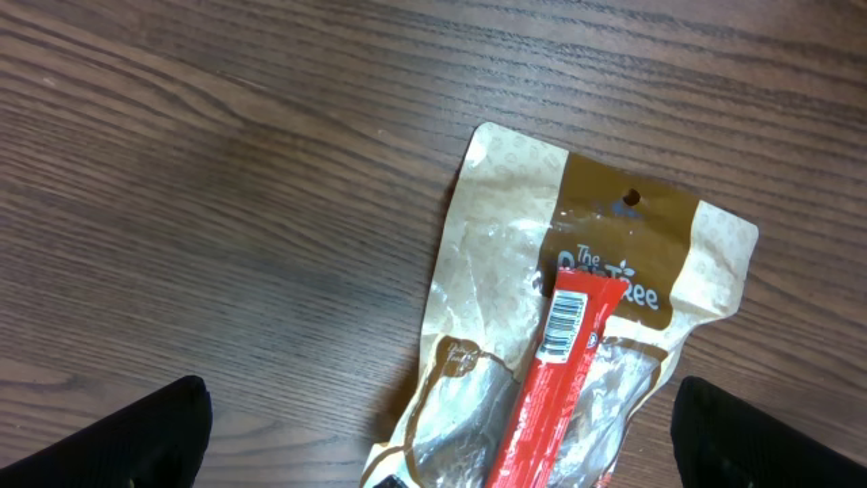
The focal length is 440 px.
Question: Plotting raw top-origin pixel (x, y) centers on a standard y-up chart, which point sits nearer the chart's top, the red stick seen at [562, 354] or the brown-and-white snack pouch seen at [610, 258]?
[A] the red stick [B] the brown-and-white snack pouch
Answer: A

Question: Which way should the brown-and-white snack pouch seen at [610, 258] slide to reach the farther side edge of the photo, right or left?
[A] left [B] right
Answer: A

